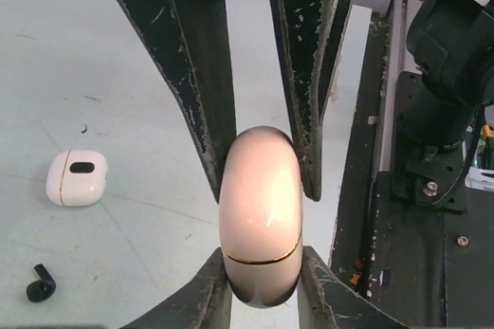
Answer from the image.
**How far should the jaws open to grab the white case in cm? A rough figure will do.**
That'd be about 5 cm.

**How far are the lone black earbud near (41, 284) and the white case near (76, 177) from each other in cm? A rough figure will do.**
approx 9 cm

